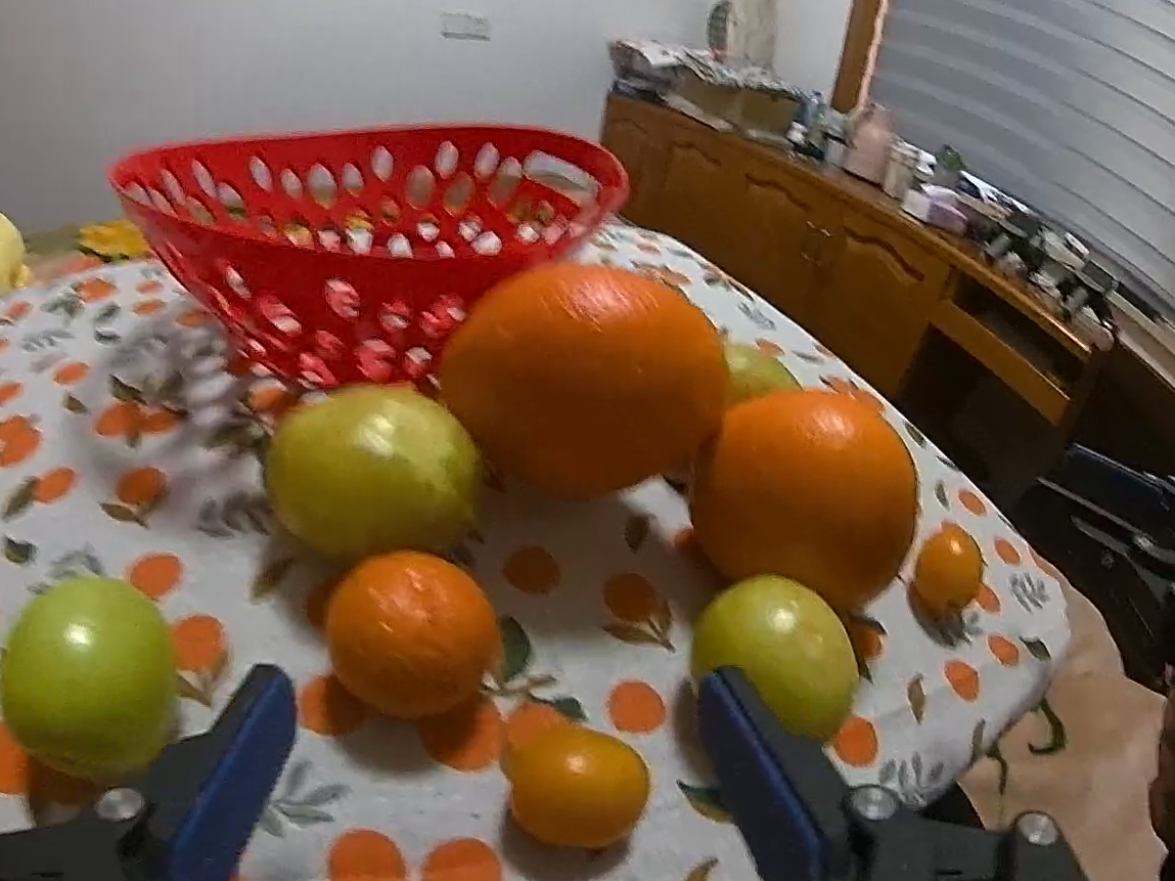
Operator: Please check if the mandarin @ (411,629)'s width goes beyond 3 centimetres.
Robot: yes
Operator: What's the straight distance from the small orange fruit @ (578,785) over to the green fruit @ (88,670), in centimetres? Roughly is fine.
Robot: roughly 12 centimetres
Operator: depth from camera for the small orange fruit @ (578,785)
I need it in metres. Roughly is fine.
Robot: roughly 0.14 metres
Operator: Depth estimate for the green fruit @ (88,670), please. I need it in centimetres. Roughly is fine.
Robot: roughly 12 centimetres
